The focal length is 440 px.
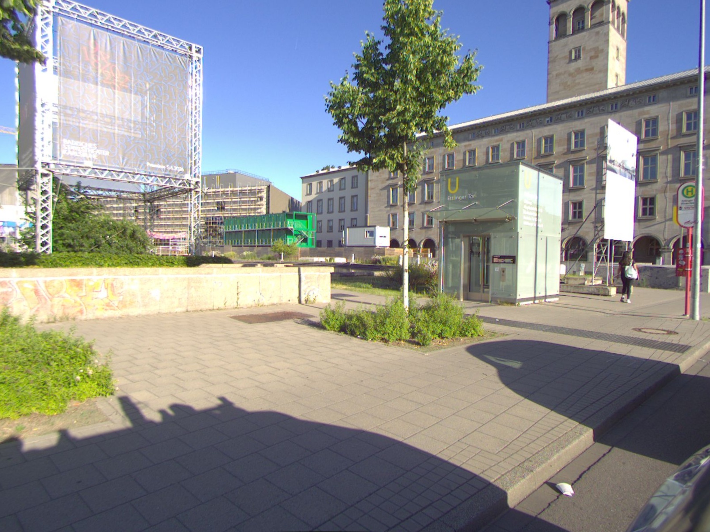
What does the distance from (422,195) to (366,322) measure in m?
65.0

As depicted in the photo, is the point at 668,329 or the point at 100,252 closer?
the point at 668,329

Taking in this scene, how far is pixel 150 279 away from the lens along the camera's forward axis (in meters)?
8.66

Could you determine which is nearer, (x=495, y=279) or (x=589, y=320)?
(x=589, y=320)

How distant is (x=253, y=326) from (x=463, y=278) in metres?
8.96

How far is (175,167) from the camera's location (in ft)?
50.8

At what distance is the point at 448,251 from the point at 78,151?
12408 mm

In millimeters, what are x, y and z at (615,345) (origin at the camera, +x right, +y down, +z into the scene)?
(4295, 1257, 7601)

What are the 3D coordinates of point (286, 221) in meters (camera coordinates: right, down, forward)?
(-11.91, -7.53, 75.76)

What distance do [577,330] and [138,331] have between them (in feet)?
26.5

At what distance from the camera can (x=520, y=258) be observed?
13.6m

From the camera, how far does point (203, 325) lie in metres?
7.63

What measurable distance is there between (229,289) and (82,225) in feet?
26.5

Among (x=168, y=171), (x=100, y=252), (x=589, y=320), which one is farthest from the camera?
(x=168, y=171)

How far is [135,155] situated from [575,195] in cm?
5311

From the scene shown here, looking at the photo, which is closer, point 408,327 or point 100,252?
point 408,327

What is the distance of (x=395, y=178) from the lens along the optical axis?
2931 inches

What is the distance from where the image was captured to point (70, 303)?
302 inches

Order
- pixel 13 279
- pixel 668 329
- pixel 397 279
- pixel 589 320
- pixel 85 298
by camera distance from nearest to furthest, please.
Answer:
pixel 13 279 < pixel 85 298 < pixel 668 329 < pixel 589 320 < pixel 397 279

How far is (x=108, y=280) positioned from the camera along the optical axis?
8.13 m

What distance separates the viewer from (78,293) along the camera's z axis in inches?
305

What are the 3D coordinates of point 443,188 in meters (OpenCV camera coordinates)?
(3.05, -2.56, 15.38)

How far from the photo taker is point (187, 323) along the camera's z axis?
775 cm
